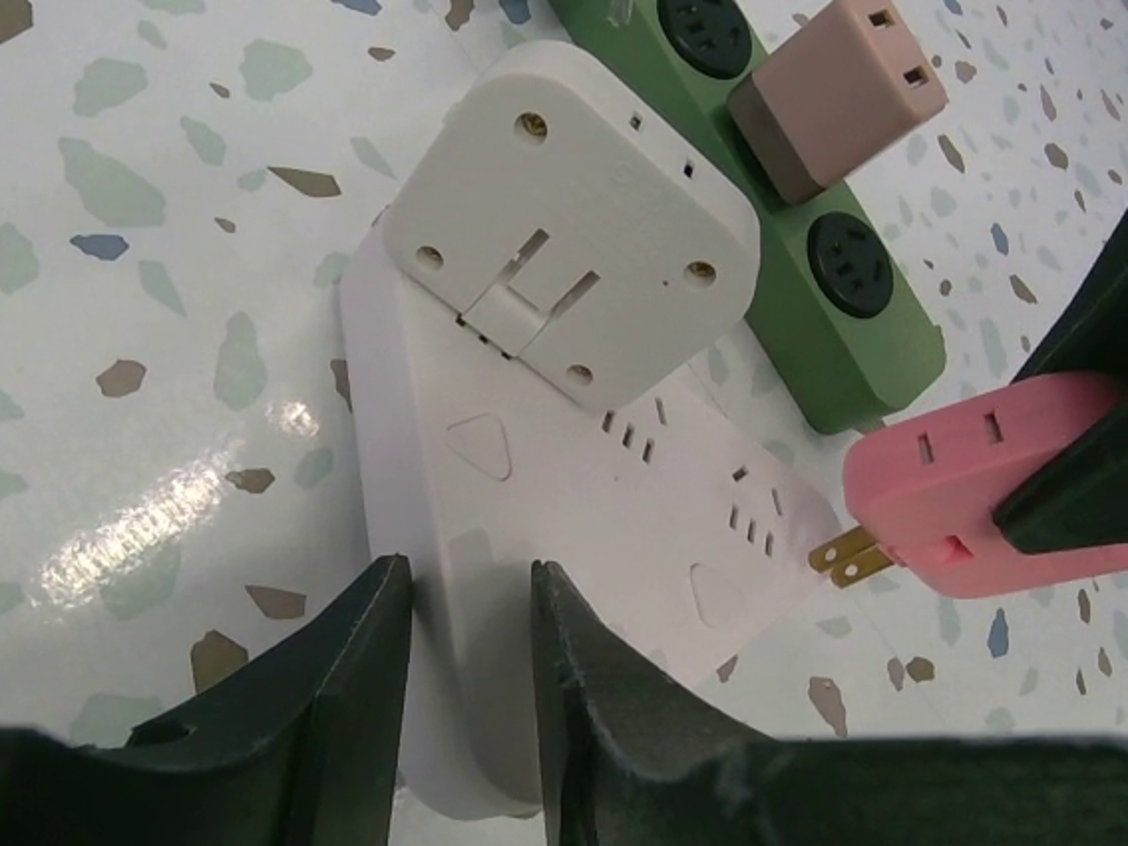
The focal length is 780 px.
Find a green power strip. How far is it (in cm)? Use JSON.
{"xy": [850, 369], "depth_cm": 24.4}
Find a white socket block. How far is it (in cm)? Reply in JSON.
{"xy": [571, 229], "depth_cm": 14.2}
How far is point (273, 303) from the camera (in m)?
0.190
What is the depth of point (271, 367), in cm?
18.5
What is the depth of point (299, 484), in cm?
18.1
